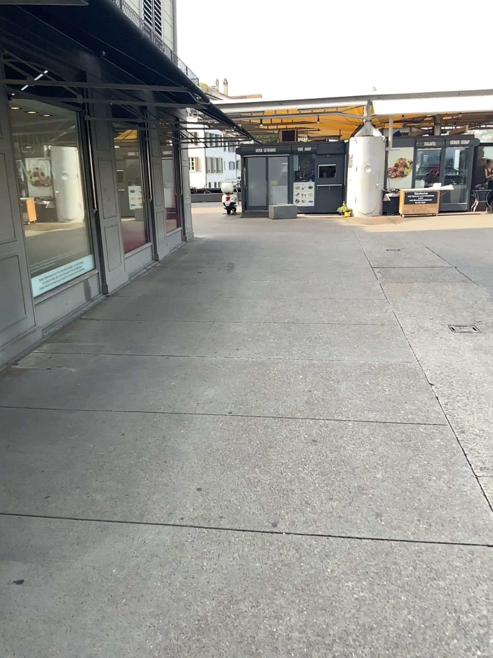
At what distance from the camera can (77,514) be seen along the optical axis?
244 centimetres

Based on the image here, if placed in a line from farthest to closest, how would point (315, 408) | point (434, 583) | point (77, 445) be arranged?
1. point (315, 408)
2. point (77, 445)
3. point (434, 583)

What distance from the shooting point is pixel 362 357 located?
445 cm

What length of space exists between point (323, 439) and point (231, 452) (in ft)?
1.77

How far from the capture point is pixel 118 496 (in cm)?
257

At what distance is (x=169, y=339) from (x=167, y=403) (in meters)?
1.43

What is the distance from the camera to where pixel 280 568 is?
6.85ft

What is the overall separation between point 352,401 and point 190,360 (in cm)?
144

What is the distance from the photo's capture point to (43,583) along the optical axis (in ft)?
6.65

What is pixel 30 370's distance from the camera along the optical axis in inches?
170

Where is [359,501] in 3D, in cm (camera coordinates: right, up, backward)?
(52, -82, -252)

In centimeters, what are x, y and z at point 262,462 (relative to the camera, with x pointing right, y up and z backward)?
(9, -74, -287)

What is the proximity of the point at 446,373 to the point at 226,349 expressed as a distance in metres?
1.78

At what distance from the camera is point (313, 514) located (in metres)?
2.43

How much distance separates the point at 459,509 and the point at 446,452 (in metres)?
0.52

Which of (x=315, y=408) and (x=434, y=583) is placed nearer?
(x=434, y=583)

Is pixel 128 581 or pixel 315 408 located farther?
pixel 315 408

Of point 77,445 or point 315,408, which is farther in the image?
point 315,408

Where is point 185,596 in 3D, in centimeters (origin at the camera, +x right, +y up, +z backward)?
(-22, -98, -196)

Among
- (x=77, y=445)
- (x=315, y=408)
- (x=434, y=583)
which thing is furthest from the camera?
(x=315, y=408)

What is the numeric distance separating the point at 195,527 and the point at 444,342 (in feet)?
10.6

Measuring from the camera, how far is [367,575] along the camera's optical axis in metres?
2.04

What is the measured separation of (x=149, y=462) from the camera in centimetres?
287
